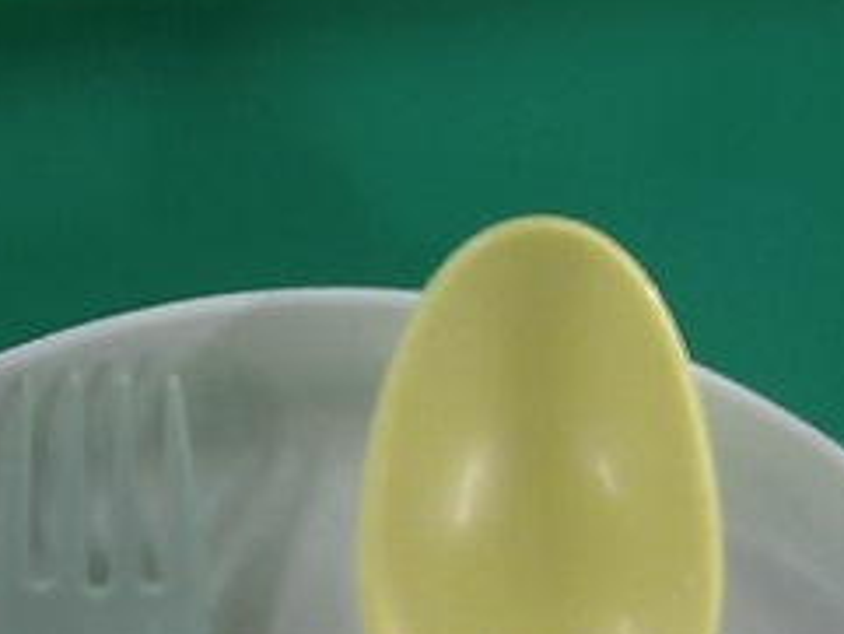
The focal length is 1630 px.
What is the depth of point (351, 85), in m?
0.192
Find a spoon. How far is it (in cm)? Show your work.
Location: (541, 541)
Edges: (365, 632), (716, 632)
Span in the image = 716 − 365 = 351 px
Physical span ≈ 3.3 cm
Distance from the camera = focal length × physical span ÷ span in the image = 1630 × 3.3 ÷ 351 = 15.3 cm
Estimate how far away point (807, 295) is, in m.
0.194
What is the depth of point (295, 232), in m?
0.190
